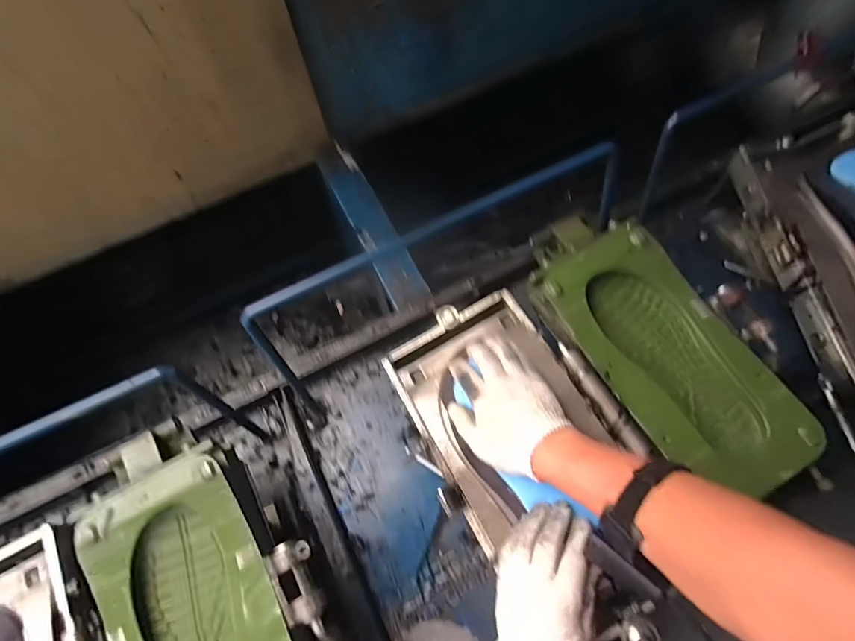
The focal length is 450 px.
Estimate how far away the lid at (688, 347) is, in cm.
54.6
